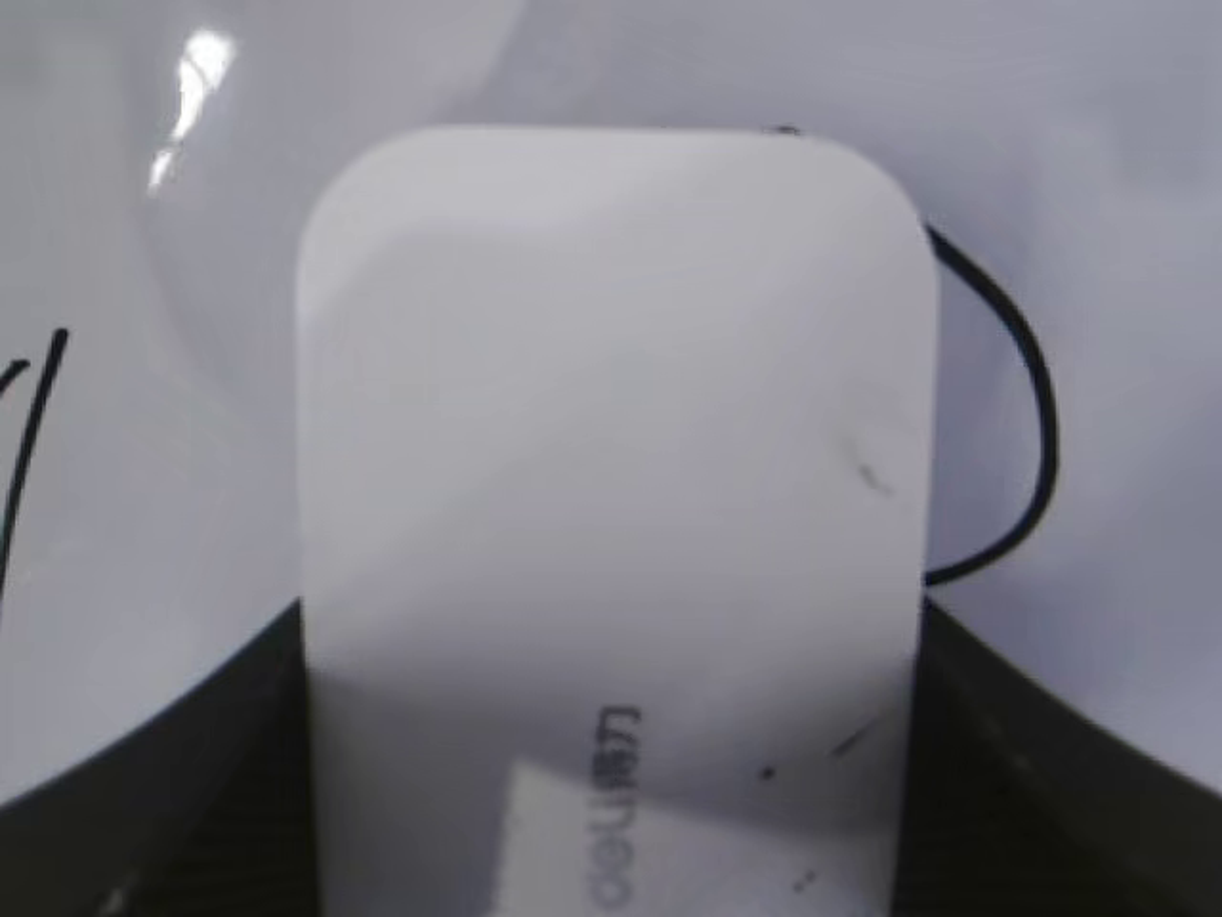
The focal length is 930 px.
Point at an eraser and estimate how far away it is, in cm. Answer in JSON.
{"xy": [611, 476], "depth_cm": 8.8}
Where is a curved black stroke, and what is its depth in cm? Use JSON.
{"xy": [1049, 430], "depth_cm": 12.3}
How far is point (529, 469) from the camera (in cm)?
8.8
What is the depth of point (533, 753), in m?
0.093
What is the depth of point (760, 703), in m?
0.092
